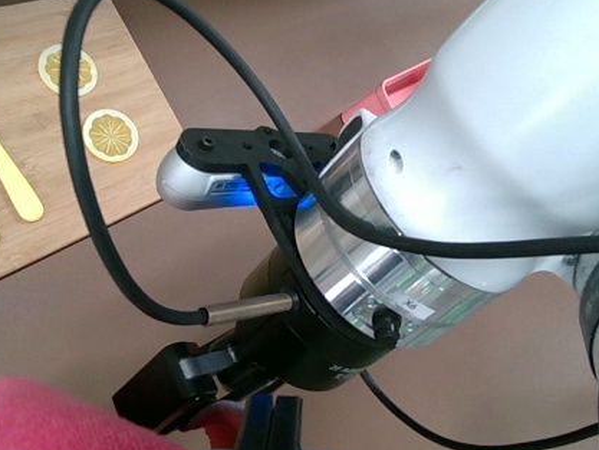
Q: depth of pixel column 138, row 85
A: 65.0cm.
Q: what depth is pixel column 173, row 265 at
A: 62.9cm.
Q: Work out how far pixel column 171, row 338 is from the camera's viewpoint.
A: 60.8cm.
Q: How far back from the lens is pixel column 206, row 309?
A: 24.9cm.
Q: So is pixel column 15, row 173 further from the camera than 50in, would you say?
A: Nope.
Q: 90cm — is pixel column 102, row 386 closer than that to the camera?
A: Yep.
